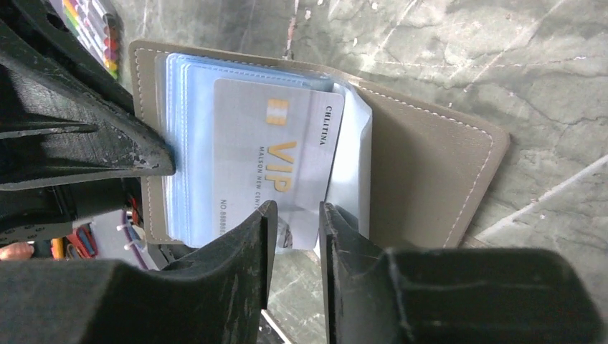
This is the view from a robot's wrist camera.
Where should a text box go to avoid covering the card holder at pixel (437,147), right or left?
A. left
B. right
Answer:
A
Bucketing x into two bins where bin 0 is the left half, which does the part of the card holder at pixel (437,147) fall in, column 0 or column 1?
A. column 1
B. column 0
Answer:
A
